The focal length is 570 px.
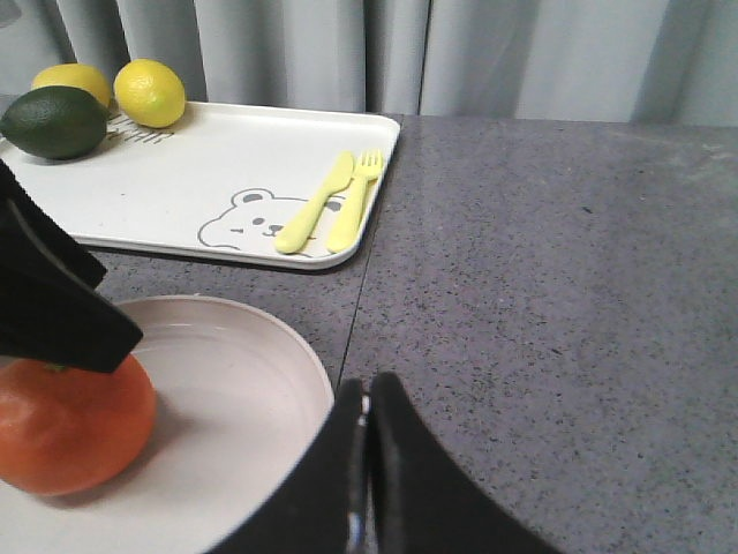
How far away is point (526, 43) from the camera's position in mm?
624

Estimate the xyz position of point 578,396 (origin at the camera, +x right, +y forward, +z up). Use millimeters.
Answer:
(115, 309, -72)

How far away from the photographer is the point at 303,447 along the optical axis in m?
0.276

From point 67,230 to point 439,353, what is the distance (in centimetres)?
30.6

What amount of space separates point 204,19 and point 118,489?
0.510m

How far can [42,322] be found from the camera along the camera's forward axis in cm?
20.8

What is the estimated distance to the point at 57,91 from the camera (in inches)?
20.21

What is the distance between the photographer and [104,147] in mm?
563

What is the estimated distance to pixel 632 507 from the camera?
0.258 metres

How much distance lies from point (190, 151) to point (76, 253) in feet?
1.011

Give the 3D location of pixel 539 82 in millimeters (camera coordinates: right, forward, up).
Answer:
(196, 644, 204)

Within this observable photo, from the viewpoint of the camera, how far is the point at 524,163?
1.763ft

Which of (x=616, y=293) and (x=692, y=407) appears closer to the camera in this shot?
(x=692, y=407)

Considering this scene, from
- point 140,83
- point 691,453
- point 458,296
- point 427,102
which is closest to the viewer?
point 691,453

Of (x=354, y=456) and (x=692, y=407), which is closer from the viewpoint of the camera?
(x=354, y=456)

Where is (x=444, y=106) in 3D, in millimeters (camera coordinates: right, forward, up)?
(88, 637, 175)

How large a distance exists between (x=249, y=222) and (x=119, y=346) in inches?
9.17

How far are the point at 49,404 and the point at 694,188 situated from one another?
50.5cm

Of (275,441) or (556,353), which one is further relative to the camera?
(556,353)

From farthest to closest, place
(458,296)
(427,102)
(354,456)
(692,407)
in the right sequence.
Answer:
(427,102) > (458,296) > (692,407) > (354,456)

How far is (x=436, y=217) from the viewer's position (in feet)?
1.508

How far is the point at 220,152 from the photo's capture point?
0.552 m
